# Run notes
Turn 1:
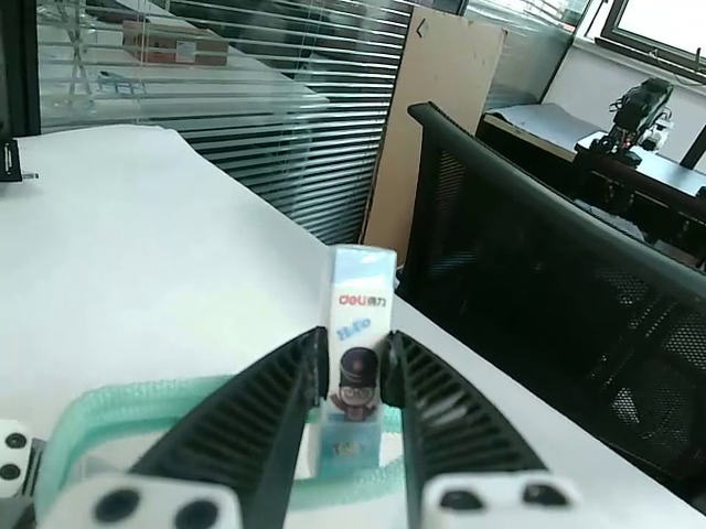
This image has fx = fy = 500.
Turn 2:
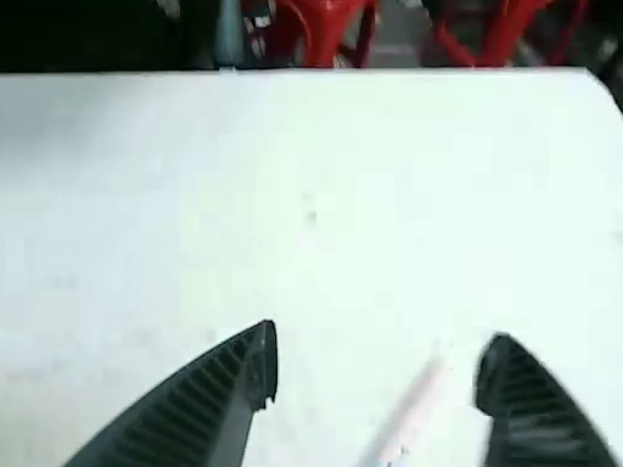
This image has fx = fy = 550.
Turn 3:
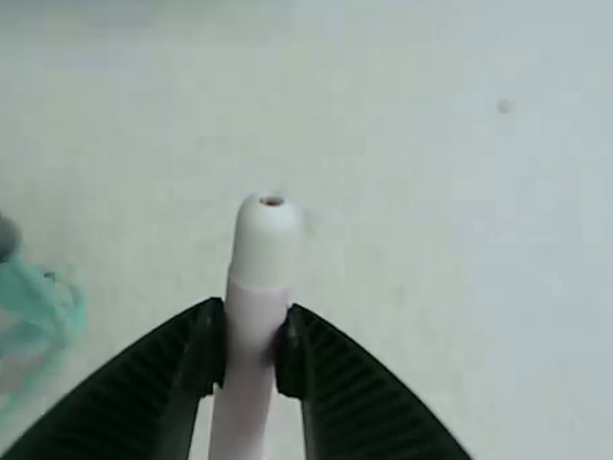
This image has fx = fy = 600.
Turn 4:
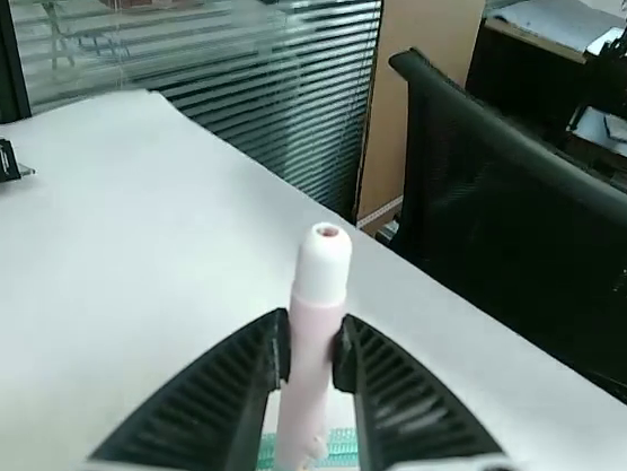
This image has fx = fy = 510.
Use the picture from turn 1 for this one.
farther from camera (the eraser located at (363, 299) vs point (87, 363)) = Point (87, 363).
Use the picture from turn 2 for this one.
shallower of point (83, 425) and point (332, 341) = Point (83, 425).
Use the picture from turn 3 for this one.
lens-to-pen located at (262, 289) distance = 13.0 cm.
